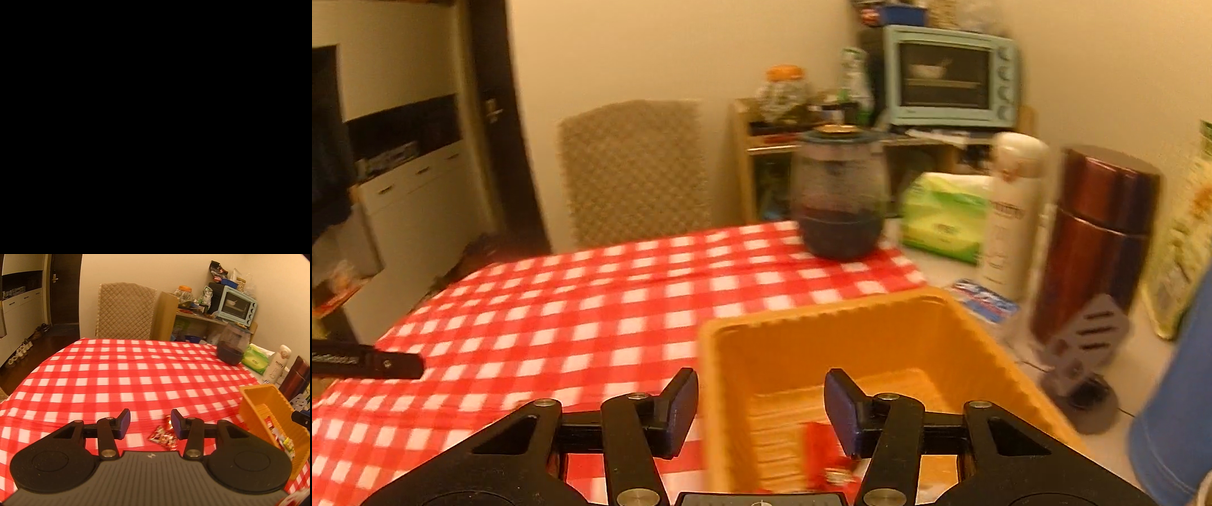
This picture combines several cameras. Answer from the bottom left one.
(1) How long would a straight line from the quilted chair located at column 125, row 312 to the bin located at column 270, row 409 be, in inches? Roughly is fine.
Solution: Approximately 41 in.
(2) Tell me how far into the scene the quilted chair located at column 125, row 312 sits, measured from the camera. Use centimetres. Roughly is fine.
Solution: That's 99 cm.
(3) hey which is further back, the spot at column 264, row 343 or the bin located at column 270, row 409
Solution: Farther: the spot at column 264, row 343
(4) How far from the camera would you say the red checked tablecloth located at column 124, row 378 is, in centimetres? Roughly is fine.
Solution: Around 36 cm.
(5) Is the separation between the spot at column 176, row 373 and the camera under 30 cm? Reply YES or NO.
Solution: NO
